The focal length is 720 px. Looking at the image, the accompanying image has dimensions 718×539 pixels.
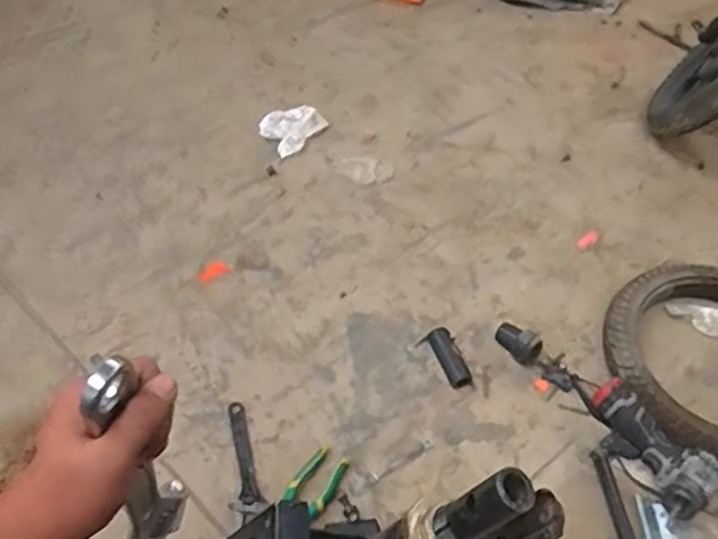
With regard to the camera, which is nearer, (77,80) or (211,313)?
(211,313)

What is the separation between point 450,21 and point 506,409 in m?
1.066

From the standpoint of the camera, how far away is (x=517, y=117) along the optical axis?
153.6cm

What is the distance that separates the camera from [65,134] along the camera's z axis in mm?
1422

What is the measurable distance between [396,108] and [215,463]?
2.823 feet

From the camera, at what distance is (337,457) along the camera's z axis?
3.398ft

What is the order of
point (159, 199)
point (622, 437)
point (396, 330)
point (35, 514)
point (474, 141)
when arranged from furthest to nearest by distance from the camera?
point (474, 141) > point (159, 199) > point (396, 330) > point (622, 437) > point (35, 514)

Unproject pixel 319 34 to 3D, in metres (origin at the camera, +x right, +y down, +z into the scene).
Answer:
(-0.094, -0.558, 1.705)

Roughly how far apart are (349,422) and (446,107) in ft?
2.517

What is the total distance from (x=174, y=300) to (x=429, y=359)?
43.2cm

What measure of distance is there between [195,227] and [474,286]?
1.662 feet

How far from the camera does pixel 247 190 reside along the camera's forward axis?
1.360 m

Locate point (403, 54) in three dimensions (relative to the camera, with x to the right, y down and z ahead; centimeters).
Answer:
(10.5, -50.6, 168.7)

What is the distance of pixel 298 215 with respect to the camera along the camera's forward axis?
133.9cm

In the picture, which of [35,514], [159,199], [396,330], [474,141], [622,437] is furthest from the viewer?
[474,141]

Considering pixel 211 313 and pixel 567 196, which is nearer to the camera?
pixel 211 313

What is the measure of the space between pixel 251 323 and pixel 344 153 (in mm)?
436

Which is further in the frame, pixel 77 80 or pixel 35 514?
pixel 77 80

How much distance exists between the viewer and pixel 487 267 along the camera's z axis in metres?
1.277

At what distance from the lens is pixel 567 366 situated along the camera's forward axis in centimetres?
116.4

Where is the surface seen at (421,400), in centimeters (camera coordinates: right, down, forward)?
(9.7, 20.1, 111.1)

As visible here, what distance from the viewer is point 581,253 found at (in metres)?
1.311

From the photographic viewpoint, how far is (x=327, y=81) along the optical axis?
1600 mm
